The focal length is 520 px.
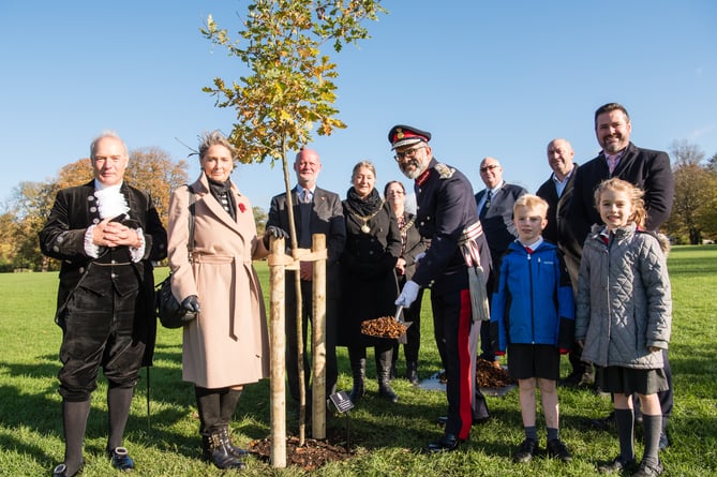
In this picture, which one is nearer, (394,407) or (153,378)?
(394,407)

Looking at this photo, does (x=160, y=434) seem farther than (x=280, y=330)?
Yes

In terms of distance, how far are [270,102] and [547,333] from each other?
275 cm

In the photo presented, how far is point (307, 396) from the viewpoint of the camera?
584 centimetres

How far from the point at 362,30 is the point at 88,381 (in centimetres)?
343

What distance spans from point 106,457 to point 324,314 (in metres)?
2.10

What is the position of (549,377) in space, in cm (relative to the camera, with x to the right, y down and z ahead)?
(149, 109, 405)

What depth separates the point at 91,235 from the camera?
12.9ft

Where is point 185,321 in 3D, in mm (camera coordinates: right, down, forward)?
(-1306, 625, 3934)

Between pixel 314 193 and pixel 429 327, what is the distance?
722 centimetres

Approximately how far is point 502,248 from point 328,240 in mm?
2516

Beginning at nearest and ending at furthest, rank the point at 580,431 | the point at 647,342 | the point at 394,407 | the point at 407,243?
the point at 647,342
the point at 580,431
the point at 394,407
the point at 407,243

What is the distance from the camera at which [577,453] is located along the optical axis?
411 cm

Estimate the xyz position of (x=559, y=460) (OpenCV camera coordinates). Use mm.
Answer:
(1534, 1689, 3957)

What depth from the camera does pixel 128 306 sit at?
13.6 feet

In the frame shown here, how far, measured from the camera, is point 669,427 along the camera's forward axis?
4523mm

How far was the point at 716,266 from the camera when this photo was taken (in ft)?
79.3

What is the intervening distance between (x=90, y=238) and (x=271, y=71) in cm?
185

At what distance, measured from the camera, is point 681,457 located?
3934mm

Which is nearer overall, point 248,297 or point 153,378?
point 248,297

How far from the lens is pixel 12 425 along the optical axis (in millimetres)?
5336

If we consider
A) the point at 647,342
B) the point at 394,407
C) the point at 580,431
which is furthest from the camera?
the point at 394,407

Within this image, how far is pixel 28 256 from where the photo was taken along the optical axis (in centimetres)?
5866
